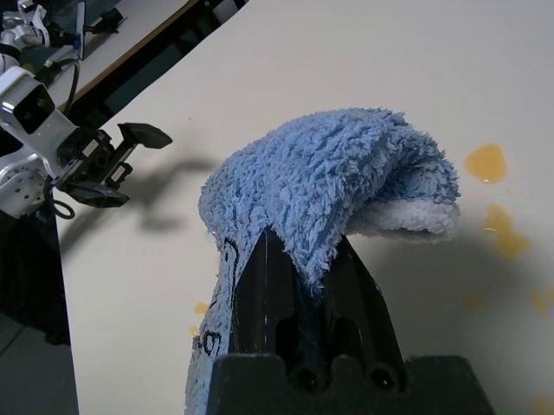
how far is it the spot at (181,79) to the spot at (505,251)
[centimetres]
61.4cm
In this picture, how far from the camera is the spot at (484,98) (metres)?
0.253m
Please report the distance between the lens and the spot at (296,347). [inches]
3.2in
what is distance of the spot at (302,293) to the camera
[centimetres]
9.1cm
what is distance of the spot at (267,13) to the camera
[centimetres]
63.2cm
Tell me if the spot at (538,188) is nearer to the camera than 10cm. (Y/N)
N
